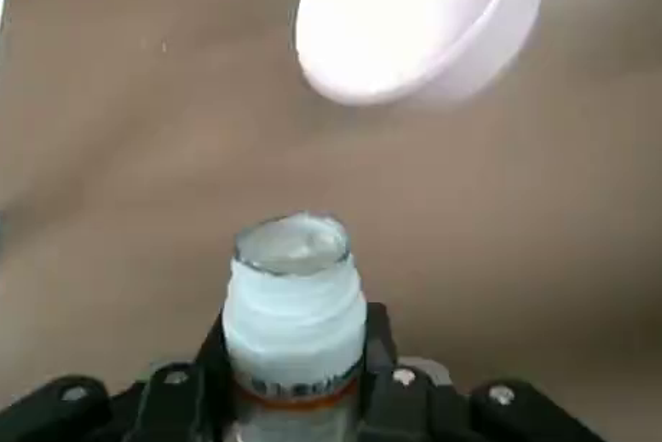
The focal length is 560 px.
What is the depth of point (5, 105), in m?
0.553
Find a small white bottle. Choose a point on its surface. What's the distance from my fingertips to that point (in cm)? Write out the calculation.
Where the fingertips would meet: pixel (306, 330), depth ≈ 15.6 cm
Small white bottle: pixel (294, 314), depth ≈ 11.7 cm
Ahead = object depth − fingertip depth = 11.7 − 15.6 = -3.9 cm
Right of the fingertips ≈ -0.1 cm
Down from the fingertips ≈ -1.6 cm
Total distance = √(ahead² + right² + down²) = √((-3.9)² + (-0.1)² + (-1.6)²) = 4.2 cm
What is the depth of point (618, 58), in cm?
45.2
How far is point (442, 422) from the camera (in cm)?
10.0
